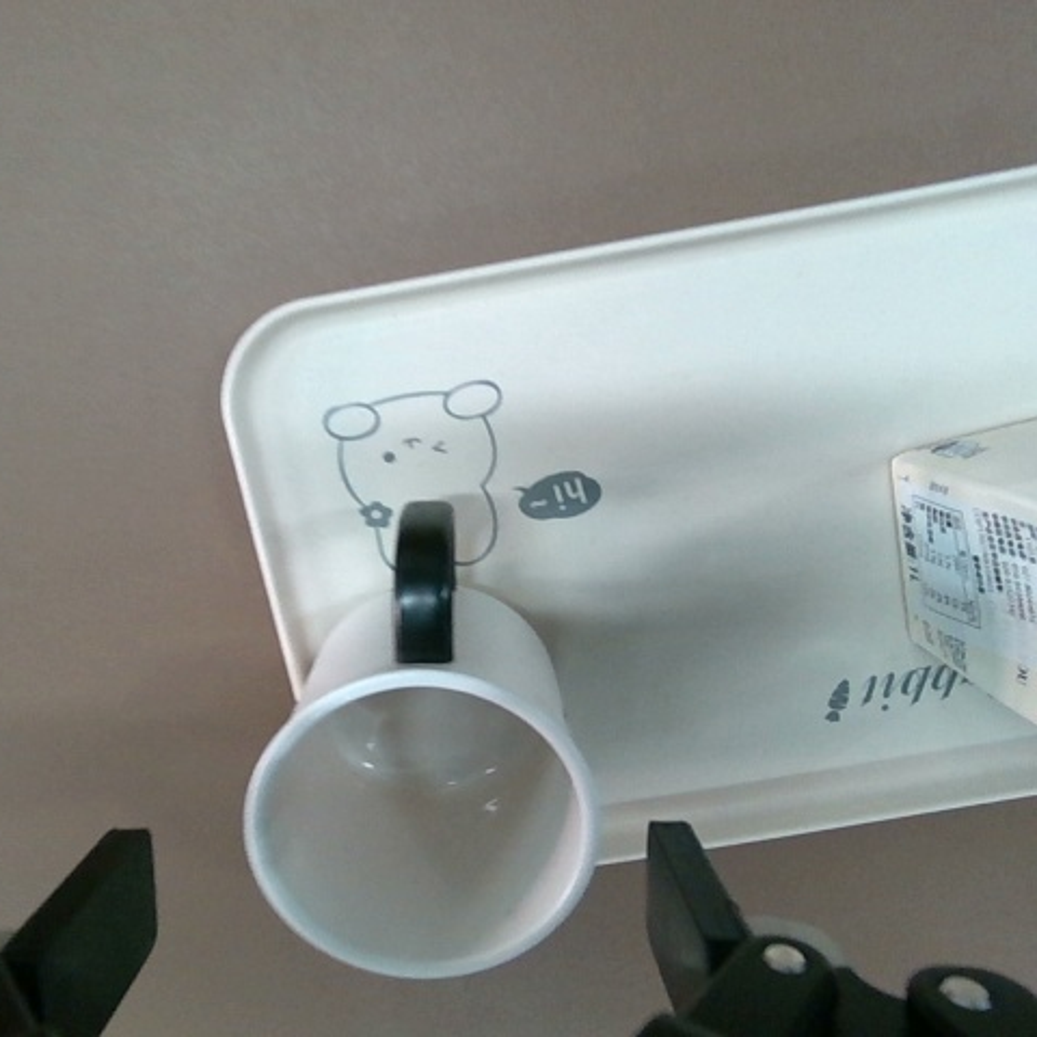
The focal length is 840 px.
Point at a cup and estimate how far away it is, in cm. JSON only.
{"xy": [420, 800], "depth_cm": 30.2}
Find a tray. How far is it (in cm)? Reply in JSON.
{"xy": [660, 422], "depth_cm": 28.0}
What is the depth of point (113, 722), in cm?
31.0
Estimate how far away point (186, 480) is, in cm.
28.6
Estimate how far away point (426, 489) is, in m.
0.285
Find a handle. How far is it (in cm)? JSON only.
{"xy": [424, 551], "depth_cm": 22.4}
